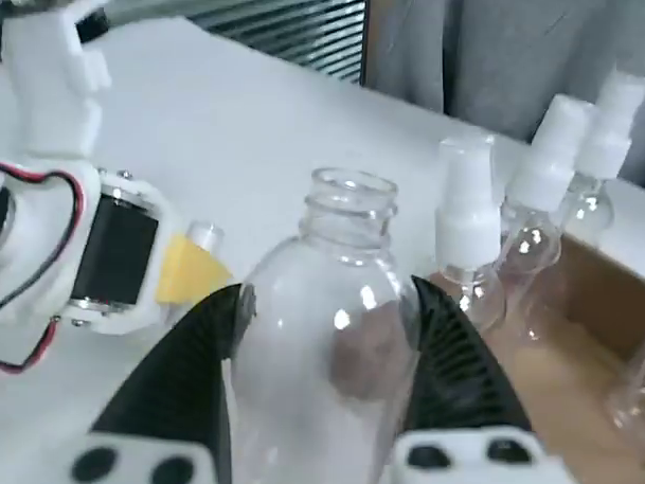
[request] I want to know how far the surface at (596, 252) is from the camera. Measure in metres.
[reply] 0.257
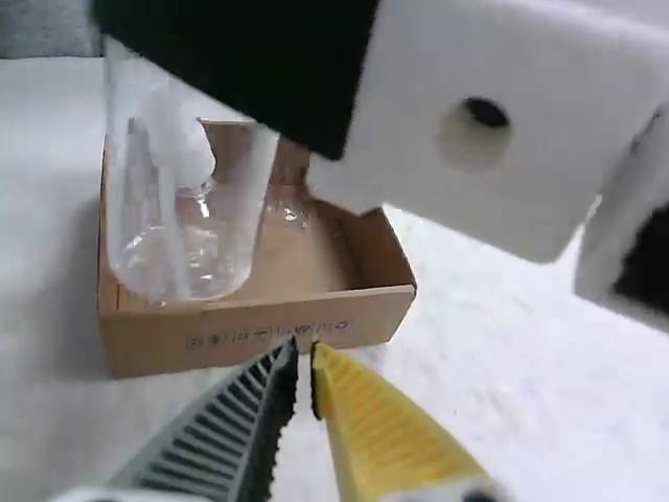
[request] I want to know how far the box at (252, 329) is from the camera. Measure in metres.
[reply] 0.240
